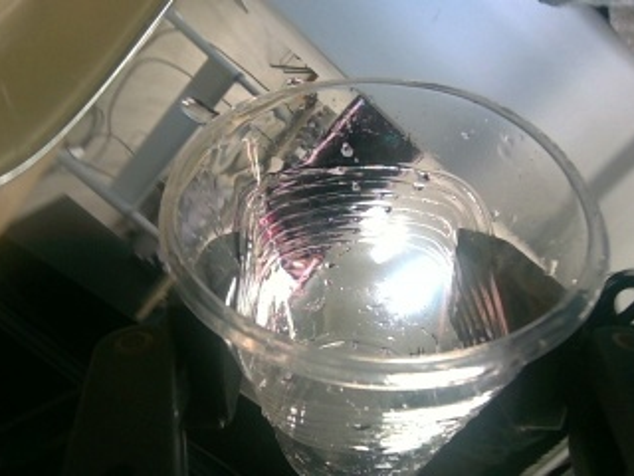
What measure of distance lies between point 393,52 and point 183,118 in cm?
85.9

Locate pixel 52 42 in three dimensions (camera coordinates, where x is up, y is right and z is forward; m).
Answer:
(0.055, -0.074, 0.121)

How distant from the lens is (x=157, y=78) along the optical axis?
6.665ft

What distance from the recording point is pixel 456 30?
1.519 metres

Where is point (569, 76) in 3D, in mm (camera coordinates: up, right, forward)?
(582, 911, 1538)

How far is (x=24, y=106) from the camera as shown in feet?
0.398

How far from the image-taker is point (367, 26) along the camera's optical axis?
1.535 meters

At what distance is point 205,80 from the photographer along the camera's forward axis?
1694mm

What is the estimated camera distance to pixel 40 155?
12.7 cm

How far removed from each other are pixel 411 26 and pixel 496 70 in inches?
13.65

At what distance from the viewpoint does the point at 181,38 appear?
1.914 metres

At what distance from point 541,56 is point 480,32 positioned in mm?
238

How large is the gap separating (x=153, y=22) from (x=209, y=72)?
5.592 feet

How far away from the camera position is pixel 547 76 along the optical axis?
1543 millimetres
